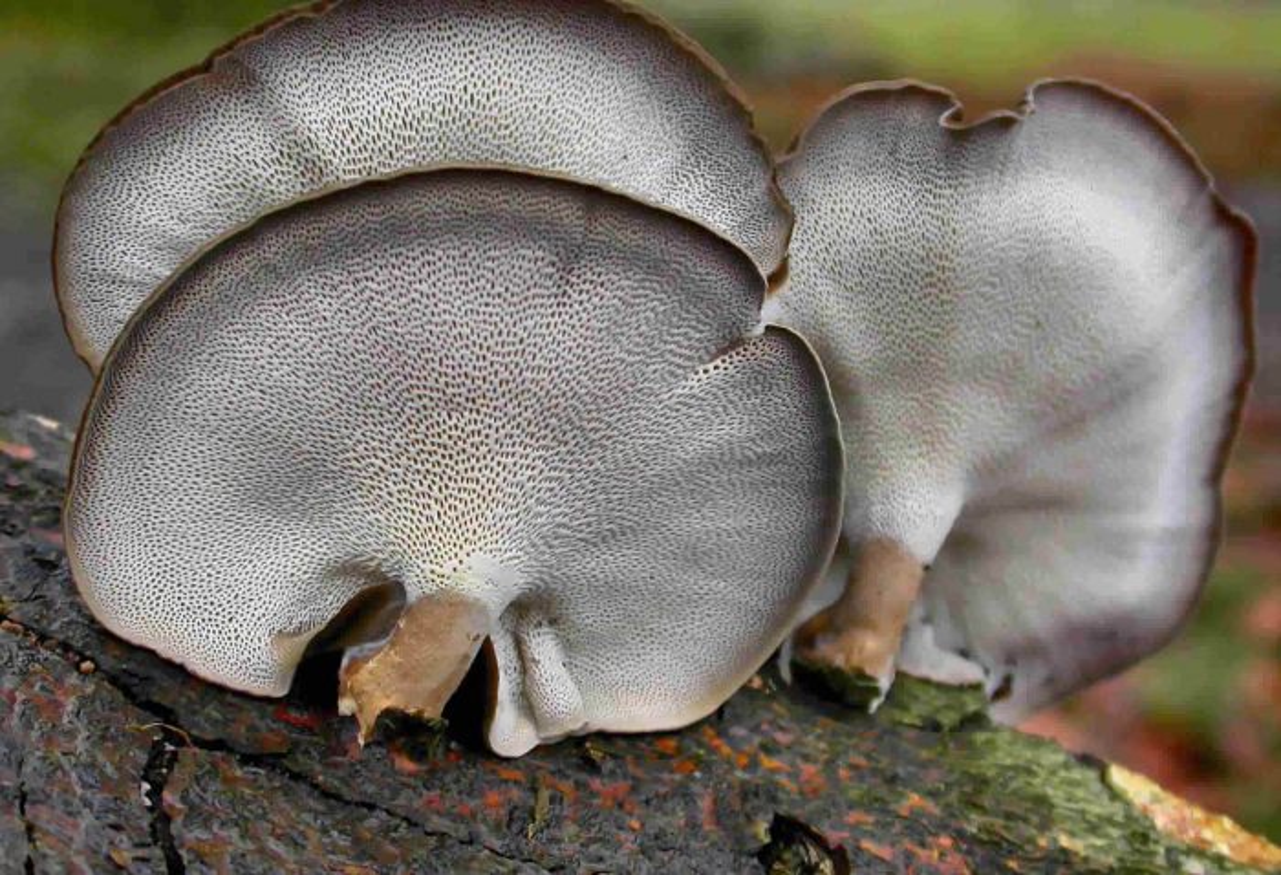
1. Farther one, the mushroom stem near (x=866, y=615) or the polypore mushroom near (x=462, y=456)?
The mushroom stem is more distant.
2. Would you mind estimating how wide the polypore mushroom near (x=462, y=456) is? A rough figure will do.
About 0.06 meters, judging by the image.
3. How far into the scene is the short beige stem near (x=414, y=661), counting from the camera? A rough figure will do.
Close to 0.15 meters.
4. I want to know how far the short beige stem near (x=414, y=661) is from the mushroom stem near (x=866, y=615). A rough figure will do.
0.04 meters
